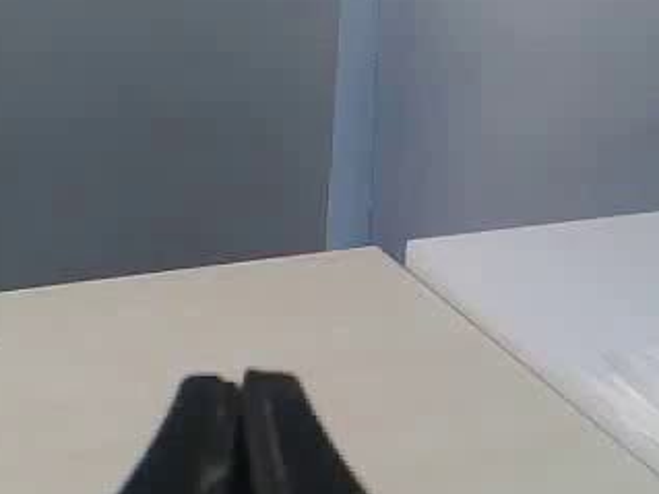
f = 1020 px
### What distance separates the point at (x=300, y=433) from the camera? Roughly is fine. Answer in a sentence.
From the viewpoint of this photo, the point at (x=300, y=433) is 10 cm away.

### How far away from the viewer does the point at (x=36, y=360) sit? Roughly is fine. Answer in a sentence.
The point at (x=36, y=360) sits 60 cm from the camera.

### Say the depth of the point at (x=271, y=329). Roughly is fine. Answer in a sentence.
Judging by eye, the point at (x=271, y=329) is 66 cm from the camera.

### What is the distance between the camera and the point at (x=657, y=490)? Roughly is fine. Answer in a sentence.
The point at (x=657, y=490) appears at a camera distance of 52 cm.

